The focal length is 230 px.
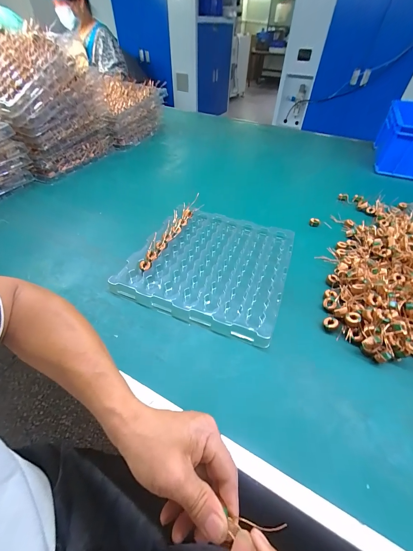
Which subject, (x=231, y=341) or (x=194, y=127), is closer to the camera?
(x=231, y=341)

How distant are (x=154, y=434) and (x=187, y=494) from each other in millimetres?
52

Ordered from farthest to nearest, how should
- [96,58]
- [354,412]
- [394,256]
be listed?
[96,58] → [394,256] → [354,412]

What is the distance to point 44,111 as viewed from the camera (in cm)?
61.2

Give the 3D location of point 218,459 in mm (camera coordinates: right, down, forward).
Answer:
(11, 168, 213)

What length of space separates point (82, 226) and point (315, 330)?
0.524m

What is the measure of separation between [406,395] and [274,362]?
0.577ft

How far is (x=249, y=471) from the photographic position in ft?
0.824

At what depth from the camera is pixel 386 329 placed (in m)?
0.340

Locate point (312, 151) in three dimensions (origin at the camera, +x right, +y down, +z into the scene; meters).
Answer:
(0.484, -0.563, 1.056)

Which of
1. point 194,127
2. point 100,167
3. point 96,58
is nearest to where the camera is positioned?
point 100,167

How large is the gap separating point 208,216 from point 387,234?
37.9 centimetres

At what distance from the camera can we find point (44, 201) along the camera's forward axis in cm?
58.8

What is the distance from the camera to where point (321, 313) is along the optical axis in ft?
1.299

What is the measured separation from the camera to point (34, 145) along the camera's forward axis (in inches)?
24.94

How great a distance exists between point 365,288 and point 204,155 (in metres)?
0.992

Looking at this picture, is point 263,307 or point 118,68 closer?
point 263,307

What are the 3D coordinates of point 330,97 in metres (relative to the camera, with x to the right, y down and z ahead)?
(1.060, -1.517, 1.983)

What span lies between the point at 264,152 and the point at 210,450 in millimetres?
1189

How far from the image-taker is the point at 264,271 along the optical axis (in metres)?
0.446

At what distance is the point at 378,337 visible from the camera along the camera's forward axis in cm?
33.2

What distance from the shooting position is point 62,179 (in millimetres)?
693

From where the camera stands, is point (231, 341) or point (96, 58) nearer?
point (231, 341)
